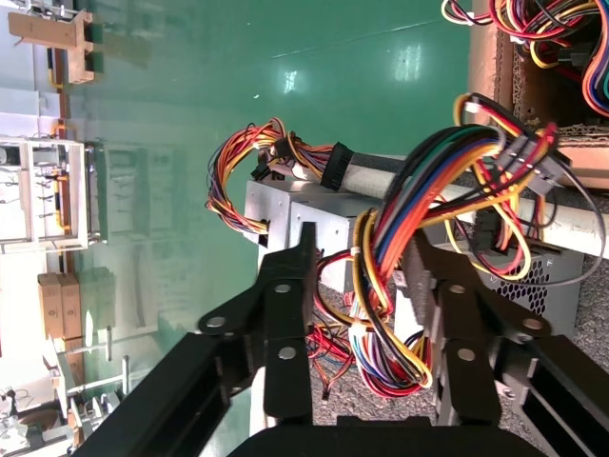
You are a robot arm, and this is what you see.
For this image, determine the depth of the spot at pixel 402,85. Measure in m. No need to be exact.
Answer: ~1.68 m
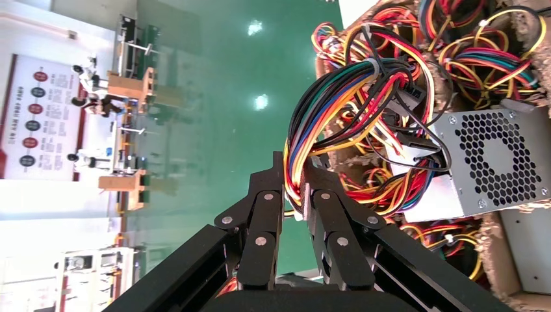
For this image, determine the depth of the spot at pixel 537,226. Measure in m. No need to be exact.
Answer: ~0.28 m
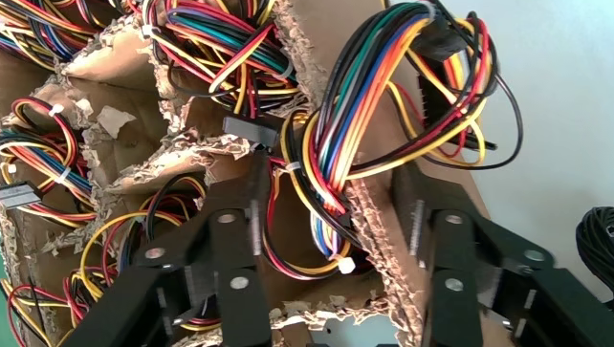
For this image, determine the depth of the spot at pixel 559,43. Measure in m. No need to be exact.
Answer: ~0.35 m
